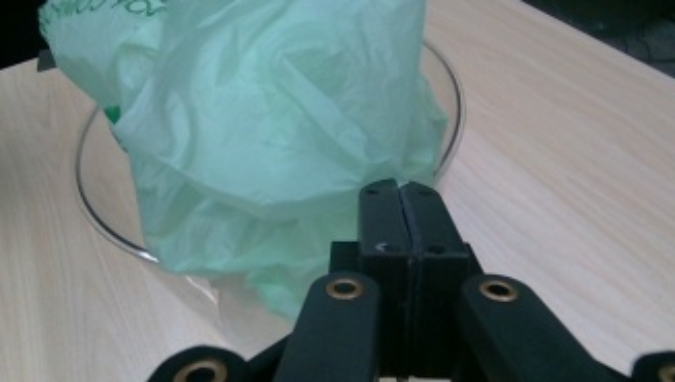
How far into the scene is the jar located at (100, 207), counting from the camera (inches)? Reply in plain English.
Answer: 14.9 inches.
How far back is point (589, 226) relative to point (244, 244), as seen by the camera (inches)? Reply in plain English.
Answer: 7.2 inches, approximately.
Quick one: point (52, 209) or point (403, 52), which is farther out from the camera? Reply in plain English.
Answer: Probably point (52, 209).
